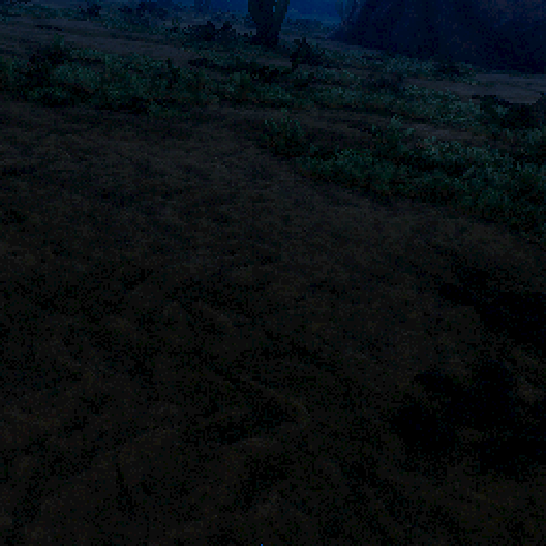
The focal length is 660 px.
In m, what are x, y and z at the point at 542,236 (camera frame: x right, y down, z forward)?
(1.78, -0.28, 4.71)

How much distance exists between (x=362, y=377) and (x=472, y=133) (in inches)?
271

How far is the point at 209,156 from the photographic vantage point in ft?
18.6

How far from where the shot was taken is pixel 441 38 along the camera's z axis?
23089mm

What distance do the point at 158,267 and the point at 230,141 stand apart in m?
3.17

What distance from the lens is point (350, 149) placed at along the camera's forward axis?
6261mm

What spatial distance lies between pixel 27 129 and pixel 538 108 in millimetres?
7250

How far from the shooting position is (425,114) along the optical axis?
972 centimetres

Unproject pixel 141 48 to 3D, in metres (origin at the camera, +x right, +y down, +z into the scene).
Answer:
(-2.64, -4.53, 12.66)

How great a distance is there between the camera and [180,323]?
2822mm

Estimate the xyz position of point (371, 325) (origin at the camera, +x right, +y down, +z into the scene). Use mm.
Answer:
(429, 216, 3145)

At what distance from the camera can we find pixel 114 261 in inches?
129

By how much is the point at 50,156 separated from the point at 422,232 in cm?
276

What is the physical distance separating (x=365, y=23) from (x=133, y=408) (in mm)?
25513

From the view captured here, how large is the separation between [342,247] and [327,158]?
2.32 m

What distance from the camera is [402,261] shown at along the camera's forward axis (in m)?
4.04

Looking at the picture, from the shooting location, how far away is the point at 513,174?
6.38 m

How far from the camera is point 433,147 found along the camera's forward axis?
7123 millimetres
